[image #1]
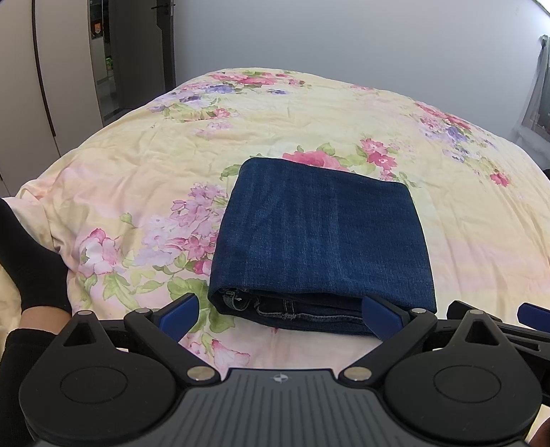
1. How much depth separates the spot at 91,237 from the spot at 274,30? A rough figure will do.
About 141cm.
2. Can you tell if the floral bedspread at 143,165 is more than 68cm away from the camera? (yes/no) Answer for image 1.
No.
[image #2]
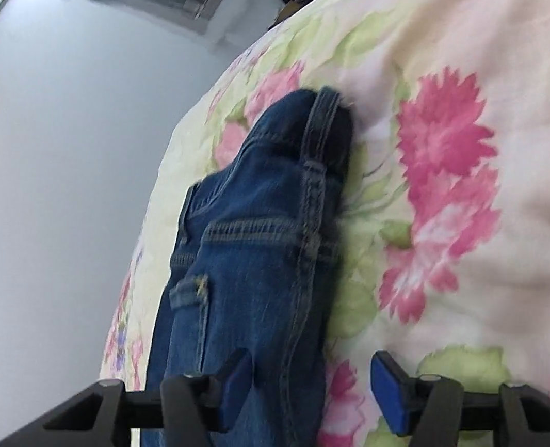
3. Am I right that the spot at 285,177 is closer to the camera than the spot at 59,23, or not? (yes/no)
Yes.
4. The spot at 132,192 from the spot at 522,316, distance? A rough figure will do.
About 208cm.
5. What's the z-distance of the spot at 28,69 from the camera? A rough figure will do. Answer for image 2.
About 174cm.
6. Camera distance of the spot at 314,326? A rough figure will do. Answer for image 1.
About 25cm.
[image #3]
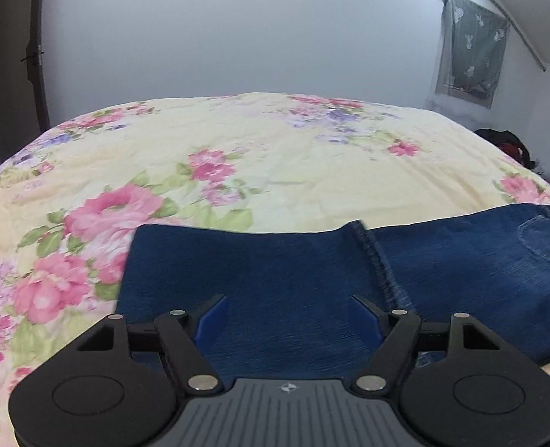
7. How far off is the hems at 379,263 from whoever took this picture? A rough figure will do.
About 26cm.
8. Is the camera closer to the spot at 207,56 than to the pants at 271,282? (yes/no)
No.
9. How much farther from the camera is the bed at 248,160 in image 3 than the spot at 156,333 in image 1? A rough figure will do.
42cm.
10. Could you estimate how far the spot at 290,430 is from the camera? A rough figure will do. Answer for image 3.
About 4cm.
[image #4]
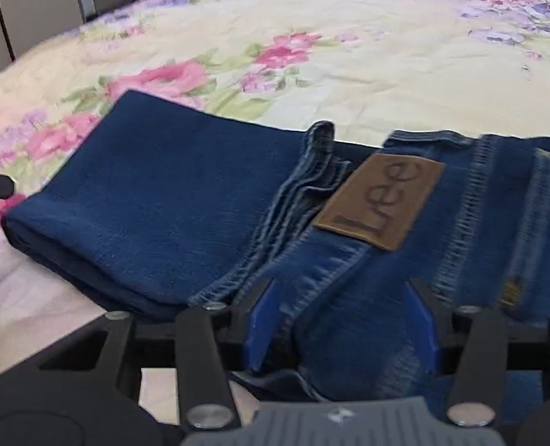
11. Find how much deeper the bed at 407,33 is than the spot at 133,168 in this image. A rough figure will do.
About 20cm.
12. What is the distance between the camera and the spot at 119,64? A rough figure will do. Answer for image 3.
About 159cm.
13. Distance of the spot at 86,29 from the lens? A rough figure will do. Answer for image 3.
About 138cm.
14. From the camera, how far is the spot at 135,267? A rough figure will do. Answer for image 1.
About 27cm.
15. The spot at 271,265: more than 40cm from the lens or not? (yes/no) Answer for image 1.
No.
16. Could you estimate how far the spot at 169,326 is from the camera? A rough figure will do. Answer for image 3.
About 9cm.
